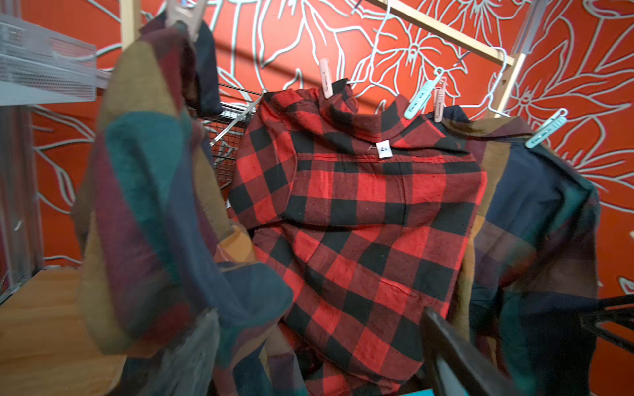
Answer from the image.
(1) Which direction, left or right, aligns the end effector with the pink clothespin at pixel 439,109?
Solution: right
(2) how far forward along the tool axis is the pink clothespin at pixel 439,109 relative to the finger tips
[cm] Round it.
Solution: 38
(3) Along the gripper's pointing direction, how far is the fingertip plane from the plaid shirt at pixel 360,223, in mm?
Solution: 212
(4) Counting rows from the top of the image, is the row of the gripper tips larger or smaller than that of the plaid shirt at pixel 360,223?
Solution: larger
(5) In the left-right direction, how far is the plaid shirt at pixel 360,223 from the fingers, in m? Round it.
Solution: right 0.06
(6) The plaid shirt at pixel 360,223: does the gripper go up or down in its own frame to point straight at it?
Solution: down
